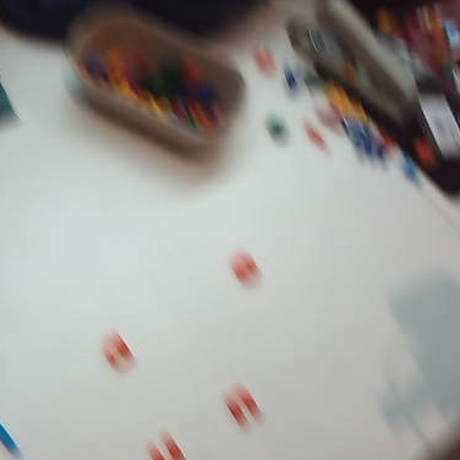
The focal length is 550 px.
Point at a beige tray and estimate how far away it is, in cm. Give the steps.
Pixel: (107, 26)
Opposite edges: (70, 35), (232, 115)
Span in pixels = √((232 − 70)² + (115 − 35)²) = 181 px
Actual span ≈ 19.0 cm
Depth = focal length × actual span ÷ span in pixels = 550 × 19.0 ÷ 181 = 57.7 cm
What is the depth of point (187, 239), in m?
0.548
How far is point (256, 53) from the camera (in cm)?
67.8
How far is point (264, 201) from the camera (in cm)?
58.1
